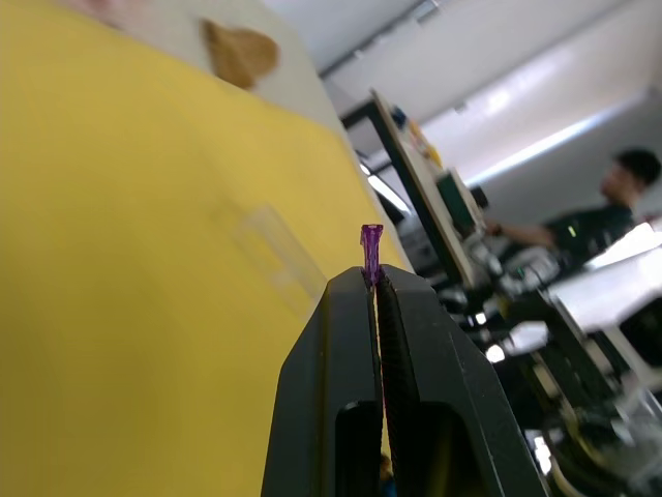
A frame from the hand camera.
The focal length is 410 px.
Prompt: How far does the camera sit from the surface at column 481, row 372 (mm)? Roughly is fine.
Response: roughly 64 mm

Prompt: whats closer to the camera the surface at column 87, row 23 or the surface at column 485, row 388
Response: the surface at column 485, row 388

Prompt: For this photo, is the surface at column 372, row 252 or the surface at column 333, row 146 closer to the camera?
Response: the surface at column 372, row 252

